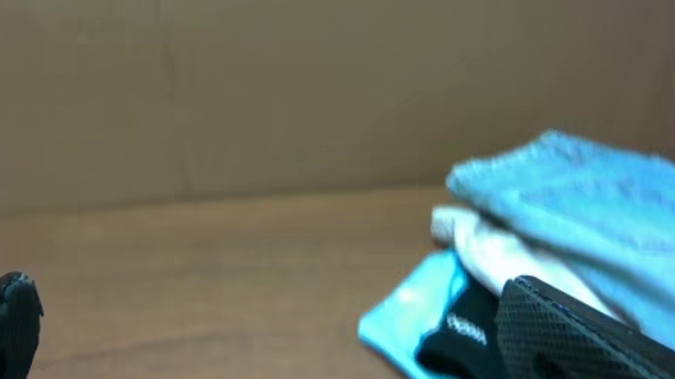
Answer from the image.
Q: Is the denim at x=648, y=227 left or right of the robot hand?
A: right
